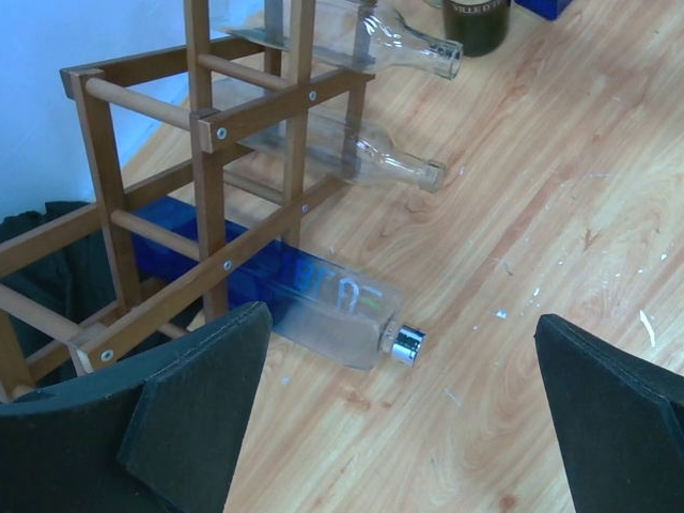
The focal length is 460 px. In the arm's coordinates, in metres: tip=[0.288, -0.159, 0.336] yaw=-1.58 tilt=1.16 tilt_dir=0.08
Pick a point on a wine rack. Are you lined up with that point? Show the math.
Wine rack: pixel (91, 342)
Going straight down, the gripper lands at: (469, 370)
Error right in the picture ≈ -0.199 m
Error up in the picture ≈ 0.000 m
Picture right, in the arm's axes = (cos(yaw), sin(yaw)) = (cos(-1.58), sin(-1.58)) = (-0.009, -1.000)
Picture up, in the arm's axes = (-sin(yaw), cos(yaw)) = (1.000, -0.009)
Move = error right × picture right + error up × picture up = -0.199 × (-0.009, -1.000) + 0.000 × (1.000, -0.009) = (0.002, 0.199) m
Goal = tip + move = (0.288, -0.159) + (0.002, 0.199) = (0.290, 0.040) m
Length of the move = √(0.002² + 0.199²) = 0.199 m
Lined up (within 0.02 m)? 0.199 ≥ 0.02, so no
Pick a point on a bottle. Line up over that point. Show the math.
Bottle: pixel (366, 40)
Going straight down, the gripper lands at: (469, 370)
Error right in the picture ≈ -0.068 m
Error up in the picture ≈ 0.260 m
Picture right, in the arm's axes = (cos(yaw), sin(yaw)) = (cos(-1.58), sin(-1.58)) = (-0.009, -1.000)
Picture up, in the arm's axes = (-sin(yaw), cos(yaw)) = (1.000, -0.009)
Move = error right × picture right + error up × picture up = -0.068 × (-0.009, -1.000) + 0.260 × (1.000, -0.009) = (0.261, 0.066) m
Goal = tip + move = (0.288, -0.159) + (0.261, 0.066) = (0.549, -0.093) m
Length of the move = √(0.261² + 0.066²) = 0.269 m
Lined up to begin with (within 0.02 m)? 0.269 ≥ 0.02, so no
